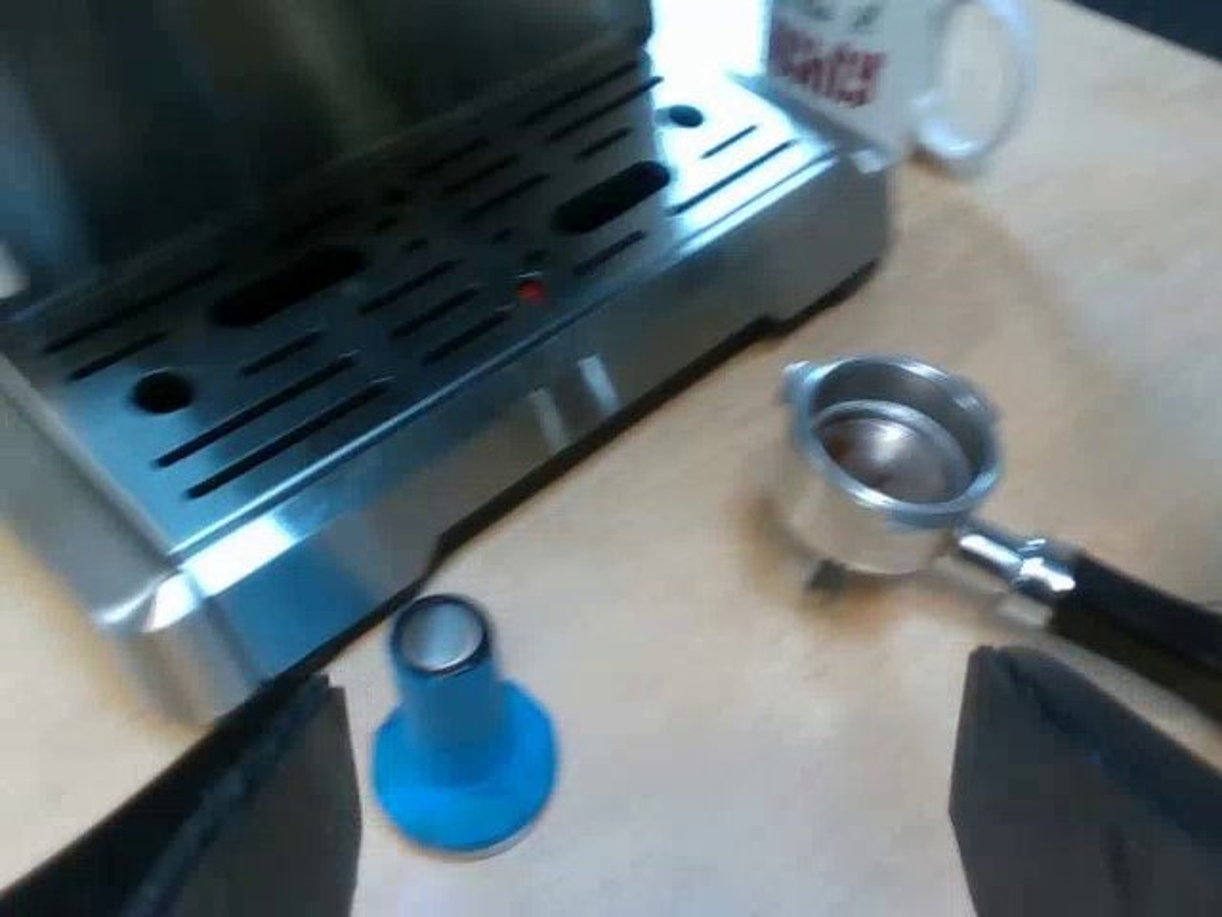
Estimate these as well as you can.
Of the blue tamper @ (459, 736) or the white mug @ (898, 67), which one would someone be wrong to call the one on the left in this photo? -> the white mug
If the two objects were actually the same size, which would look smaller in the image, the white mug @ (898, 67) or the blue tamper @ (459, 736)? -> the white mug
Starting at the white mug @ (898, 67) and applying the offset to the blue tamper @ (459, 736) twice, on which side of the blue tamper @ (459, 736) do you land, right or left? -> left
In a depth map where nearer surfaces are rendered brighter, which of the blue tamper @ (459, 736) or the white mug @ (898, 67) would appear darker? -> the white mug
